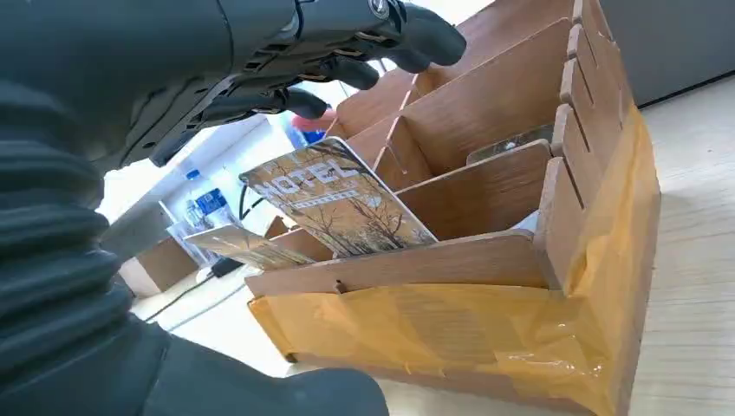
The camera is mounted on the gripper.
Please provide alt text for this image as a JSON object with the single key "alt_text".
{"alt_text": "Black robotic hand over a brown divided box containing cards, including one marked HOTEL"}

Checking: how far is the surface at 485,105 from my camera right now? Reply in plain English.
The surface at 485,105 is at a depth of 0.210m.

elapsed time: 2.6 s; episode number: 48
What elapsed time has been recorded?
The recorded elapsed time is 2.6 s.

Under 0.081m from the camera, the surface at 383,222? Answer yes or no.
No

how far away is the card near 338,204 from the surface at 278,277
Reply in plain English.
Straight-line distance, the surface at 278,277 to the card near 338,204: 0.098m.

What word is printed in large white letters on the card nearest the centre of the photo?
HOTEL

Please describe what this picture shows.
A black robotic hand is positioned above a brown compartmented box, wrapped in part with yellowish tape, that holds several cards.

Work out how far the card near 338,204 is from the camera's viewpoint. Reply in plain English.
The range from the camera to the card near 338,204 is 0.136m.

